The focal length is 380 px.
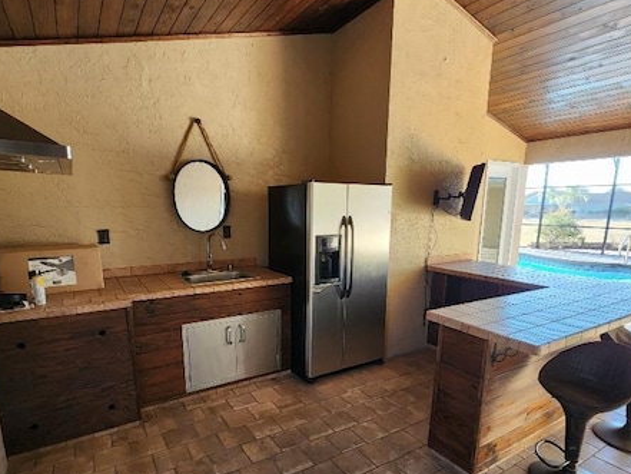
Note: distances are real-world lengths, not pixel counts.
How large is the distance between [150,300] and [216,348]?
67 centimetres

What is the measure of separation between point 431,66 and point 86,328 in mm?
3479

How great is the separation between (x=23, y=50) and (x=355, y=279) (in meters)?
2.89

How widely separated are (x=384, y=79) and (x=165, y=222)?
2240 mm

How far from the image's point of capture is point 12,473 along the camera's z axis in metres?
1.99

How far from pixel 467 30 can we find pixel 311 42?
147cm

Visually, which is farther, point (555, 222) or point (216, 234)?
point (555, 222)

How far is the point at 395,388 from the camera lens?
3.07m

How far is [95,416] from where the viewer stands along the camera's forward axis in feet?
7.68

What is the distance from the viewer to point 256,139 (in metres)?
3.66

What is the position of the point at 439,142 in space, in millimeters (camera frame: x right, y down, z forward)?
(1180, -873, 3789)

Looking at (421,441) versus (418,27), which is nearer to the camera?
(421,441)

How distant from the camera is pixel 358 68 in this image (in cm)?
375

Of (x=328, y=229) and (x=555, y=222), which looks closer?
(x=328, y=229)

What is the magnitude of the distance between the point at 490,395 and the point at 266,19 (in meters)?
3.29

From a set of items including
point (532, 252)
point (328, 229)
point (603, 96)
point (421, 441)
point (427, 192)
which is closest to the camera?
point (421, 441)

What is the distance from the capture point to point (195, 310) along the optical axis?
2.80 m

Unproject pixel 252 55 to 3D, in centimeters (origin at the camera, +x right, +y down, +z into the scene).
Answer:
(-57, -160, 360)

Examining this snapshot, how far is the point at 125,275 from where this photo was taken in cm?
309

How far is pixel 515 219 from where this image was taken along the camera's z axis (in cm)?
579

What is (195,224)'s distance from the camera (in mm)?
3337

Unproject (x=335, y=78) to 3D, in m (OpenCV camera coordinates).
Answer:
(0.19, -1.57, 4.04)

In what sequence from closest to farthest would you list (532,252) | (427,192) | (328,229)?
(328,229)
(427,192)
(532,252)
